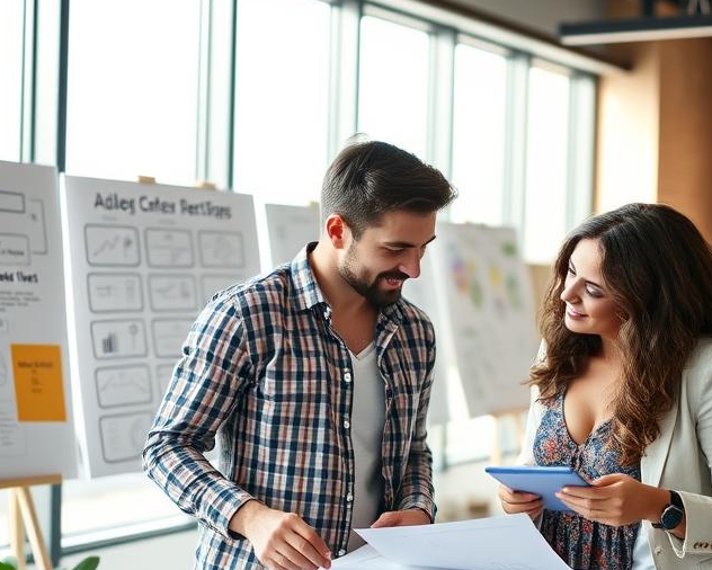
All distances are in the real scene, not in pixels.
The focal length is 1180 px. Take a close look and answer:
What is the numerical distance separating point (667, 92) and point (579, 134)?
73 centimetres

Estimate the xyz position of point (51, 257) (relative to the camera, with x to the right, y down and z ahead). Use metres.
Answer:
(-0.90, -0.08, 3.57)

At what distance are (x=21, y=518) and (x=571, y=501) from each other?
2.25 metres

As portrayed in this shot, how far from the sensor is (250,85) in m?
5.62

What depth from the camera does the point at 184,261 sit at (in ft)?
13.4

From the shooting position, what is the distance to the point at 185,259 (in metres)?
4.08

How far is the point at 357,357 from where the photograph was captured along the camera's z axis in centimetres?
214

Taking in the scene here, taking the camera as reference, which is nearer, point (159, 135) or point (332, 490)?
point (332, 490)

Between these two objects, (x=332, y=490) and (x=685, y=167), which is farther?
(x=685, y=167)

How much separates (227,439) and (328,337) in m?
0.25

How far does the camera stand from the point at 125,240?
3.88 m

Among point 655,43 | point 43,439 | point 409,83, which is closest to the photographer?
point 43,439

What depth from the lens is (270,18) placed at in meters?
5.78

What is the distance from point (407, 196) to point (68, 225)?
1.94 metres

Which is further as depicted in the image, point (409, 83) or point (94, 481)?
point (409, 83)

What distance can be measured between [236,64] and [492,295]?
167 cm

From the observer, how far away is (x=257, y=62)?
18.6 feet

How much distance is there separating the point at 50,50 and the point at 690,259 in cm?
321

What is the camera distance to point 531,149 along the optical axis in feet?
26.3

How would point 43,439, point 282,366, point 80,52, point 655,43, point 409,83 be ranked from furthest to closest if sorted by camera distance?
point 655,43, point 409,83, point 80,52, point 43,439, point 282,366

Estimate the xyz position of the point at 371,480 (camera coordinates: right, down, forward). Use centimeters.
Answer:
(3, 36, 215)

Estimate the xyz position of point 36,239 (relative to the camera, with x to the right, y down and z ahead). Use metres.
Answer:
(-0.94, -0.13, 3.55)

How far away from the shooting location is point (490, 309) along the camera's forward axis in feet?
19.1
